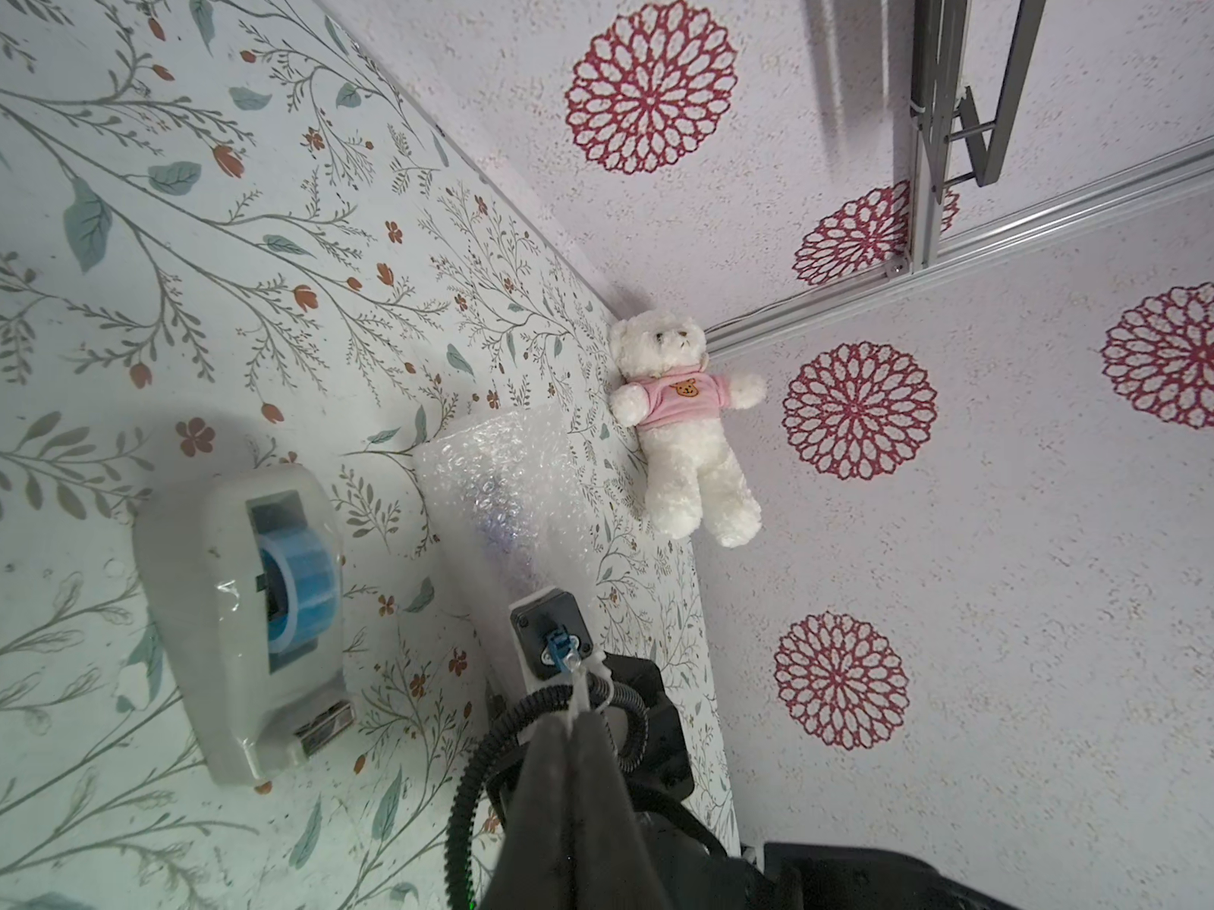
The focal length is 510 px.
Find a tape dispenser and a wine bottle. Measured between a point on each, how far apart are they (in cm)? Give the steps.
Tape dispenser: at (253, 615), depth ≈ 19.1 cm
Wine bottle: at (505, 525), depth ≈ 34.7 cm
Gap across the image ≈ 7.3 cm
Depth gap = 34.7 − 19.1 = 15.6 cm
Distance = √(gap across the image² + depth gap²) = √(7.3² + 15.6²) = 17.2 cm
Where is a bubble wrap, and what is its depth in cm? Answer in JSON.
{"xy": [491, 463], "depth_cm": 35.3}
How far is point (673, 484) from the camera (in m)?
0.613
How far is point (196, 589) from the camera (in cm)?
18.4
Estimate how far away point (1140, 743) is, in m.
0.575
